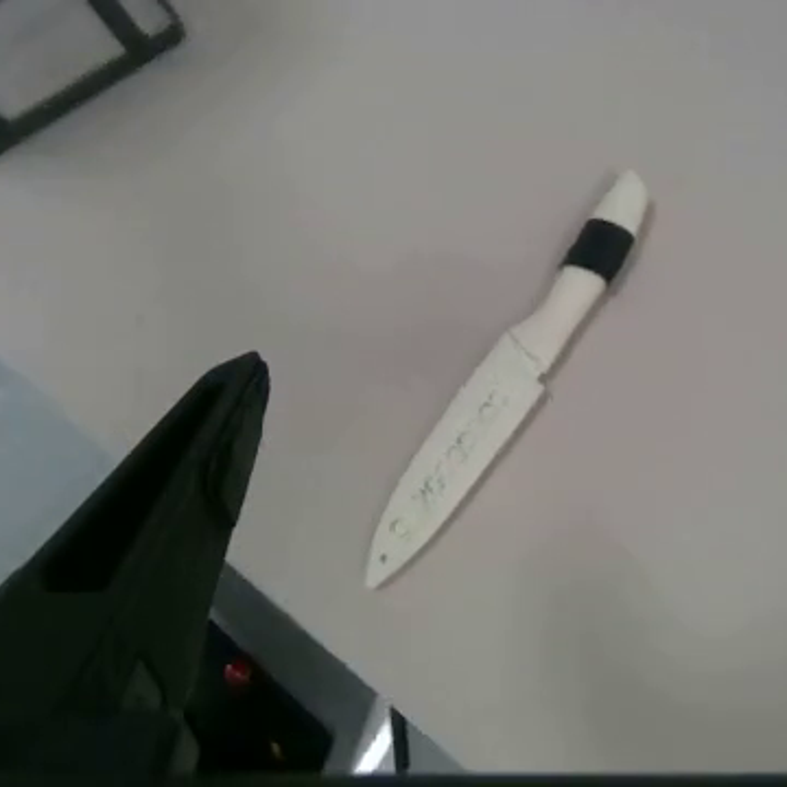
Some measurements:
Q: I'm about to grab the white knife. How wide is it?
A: 2.5 cm
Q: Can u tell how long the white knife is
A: 18.9 cm
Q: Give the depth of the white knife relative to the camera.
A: 27.6 cm
